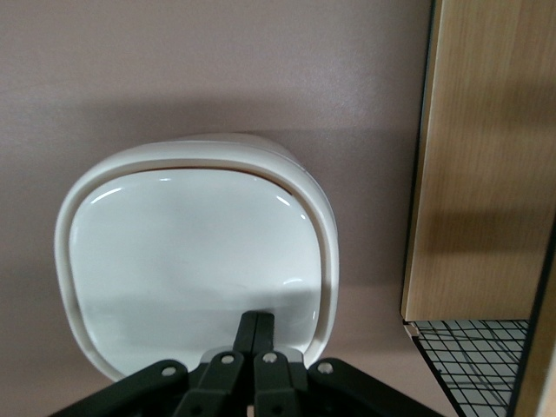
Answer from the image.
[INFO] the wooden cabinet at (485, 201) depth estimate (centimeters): 27
